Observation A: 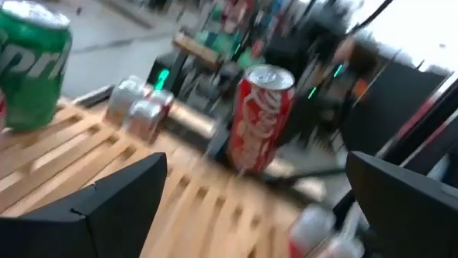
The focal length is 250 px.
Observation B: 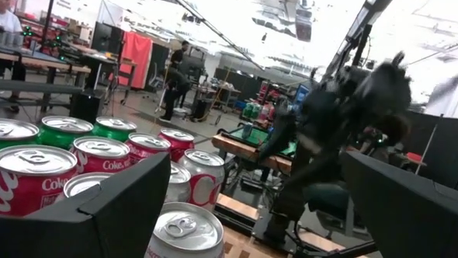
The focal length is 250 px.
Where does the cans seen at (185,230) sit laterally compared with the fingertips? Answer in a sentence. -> Measured left/right from the fingertips, the cans seen at (185,230) sits 4.5 centimetres to the left.
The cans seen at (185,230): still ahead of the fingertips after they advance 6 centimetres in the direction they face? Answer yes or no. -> no
